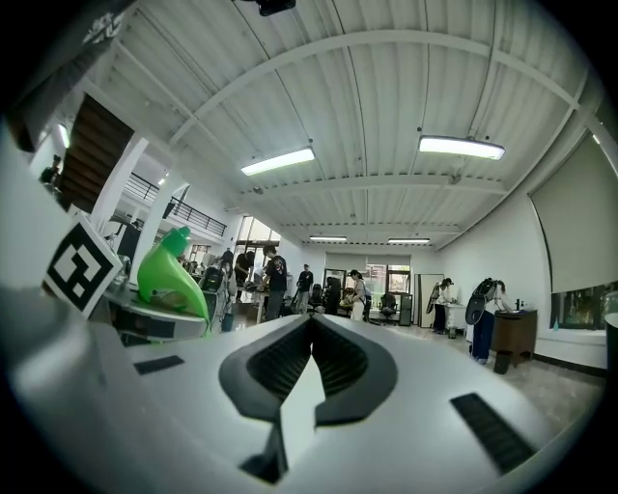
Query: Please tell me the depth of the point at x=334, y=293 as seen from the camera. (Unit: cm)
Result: 440.9 cm
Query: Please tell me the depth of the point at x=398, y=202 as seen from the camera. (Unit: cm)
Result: 268.9 cm
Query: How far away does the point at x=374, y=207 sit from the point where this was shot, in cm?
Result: 304.5 cm
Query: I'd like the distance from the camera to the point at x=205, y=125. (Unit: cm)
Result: 144.7 cm
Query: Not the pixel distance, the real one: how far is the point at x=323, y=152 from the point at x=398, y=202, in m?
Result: 1.856 m
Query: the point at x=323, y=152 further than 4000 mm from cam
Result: No
